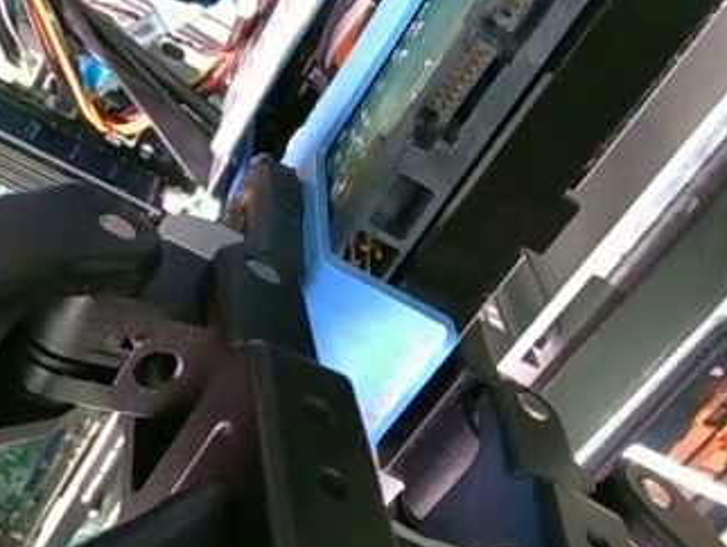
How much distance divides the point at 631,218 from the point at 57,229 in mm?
126

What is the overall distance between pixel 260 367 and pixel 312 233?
49 millimetres

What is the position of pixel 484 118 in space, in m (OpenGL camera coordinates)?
(0.017, 0.022, -0.133)

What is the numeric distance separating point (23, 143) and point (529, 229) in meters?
0.223

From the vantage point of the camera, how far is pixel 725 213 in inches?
7.13

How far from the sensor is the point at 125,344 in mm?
105

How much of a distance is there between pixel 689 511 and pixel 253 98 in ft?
0.391

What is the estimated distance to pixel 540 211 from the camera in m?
0.138

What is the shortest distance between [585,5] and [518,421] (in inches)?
2.24

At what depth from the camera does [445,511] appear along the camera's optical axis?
4.71 inches

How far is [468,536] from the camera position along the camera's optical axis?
110 millimetres

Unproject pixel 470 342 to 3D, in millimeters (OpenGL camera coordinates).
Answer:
(17, -11, -142)

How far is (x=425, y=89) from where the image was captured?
13.2 centimetres

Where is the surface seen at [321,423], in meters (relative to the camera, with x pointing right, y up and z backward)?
(-0.004, -0.015, -0.087)

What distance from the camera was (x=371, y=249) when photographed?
0.142 metres

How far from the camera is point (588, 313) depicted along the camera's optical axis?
195mm

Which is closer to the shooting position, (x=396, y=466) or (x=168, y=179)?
(x=396, y=466)

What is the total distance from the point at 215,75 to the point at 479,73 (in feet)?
0.503

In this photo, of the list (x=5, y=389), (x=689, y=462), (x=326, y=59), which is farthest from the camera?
(x=689, y=462)

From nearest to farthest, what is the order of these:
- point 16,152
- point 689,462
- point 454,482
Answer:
point 454,482 → point 16,152 → point 689,462

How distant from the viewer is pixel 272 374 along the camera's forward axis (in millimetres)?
90

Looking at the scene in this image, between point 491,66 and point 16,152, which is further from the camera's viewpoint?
point 16,152

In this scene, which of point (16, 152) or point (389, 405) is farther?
point (16, 152)
